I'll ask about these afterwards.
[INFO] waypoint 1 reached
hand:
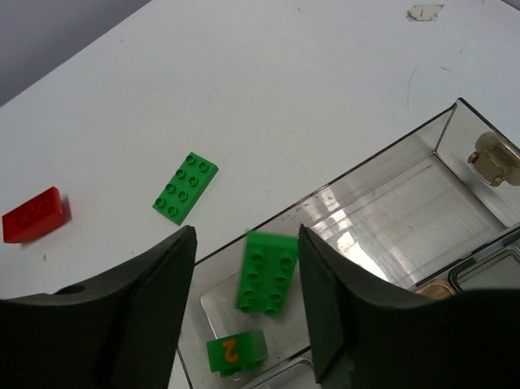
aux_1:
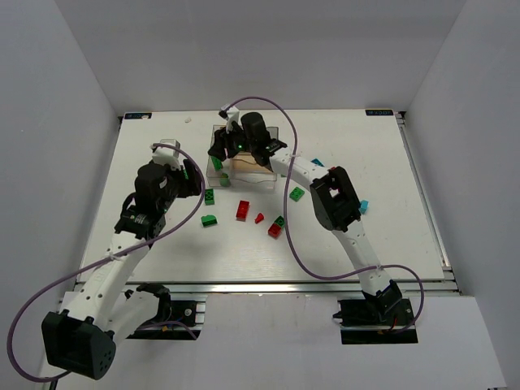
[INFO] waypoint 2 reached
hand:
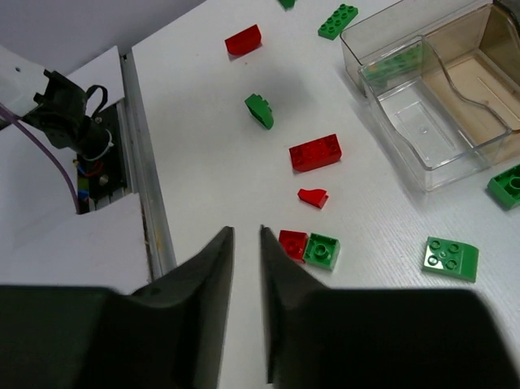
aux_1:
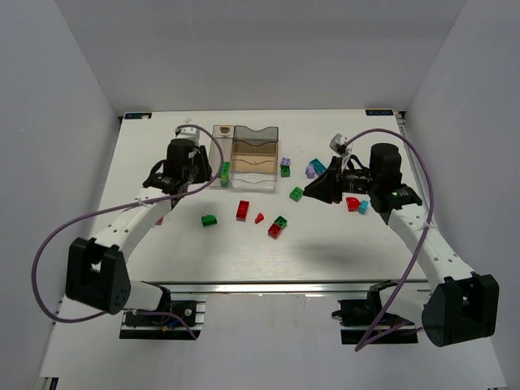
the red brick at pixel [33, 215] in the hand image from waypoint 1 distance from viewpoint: 12 in
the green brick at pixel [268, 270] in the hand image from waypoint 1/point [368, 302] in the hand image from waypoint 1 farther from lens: The green brick at pixel [268, 270] in the hand image from waypoint 1
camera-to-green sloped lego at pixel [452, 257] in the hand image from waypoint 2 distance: 12 in
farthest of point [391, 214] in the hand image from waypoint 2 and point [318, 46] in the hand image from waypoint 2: Point [318, 46] in the hand image from waypoint 2
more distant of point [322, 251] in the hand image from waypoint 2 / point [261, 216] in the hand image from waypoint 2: Point [261, 216] in the hand image from waypoint 2
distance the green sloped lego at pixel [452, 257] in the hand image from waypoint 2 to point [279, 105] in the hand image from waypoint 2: 12 in
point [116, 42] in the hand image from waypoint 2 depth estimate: 29 in
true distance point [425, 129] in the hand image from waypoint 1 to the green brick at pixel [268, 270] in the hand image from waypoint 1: 5 in
